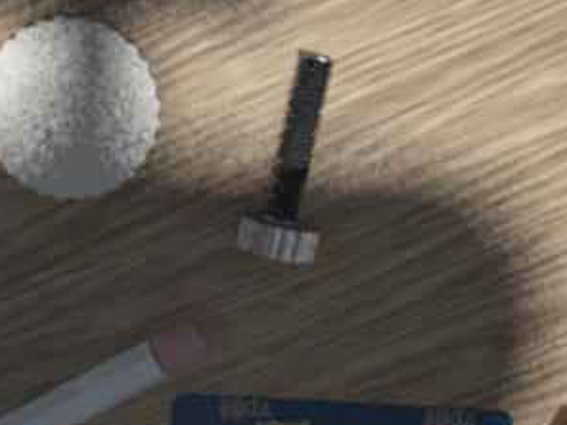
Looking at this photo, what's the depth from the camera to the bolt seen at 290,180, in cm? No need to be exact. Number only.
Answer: 20
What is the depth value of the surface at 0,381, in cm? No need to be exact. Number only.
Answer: 22
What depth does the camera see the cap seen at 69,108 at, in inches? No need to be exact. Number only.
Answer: 8
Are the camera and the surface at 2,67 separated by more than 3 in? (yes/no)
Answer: yes
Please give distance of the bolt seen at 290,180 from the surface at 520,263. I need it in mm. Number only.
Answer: 62
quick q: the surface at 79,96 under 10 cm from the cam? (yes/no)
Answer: no
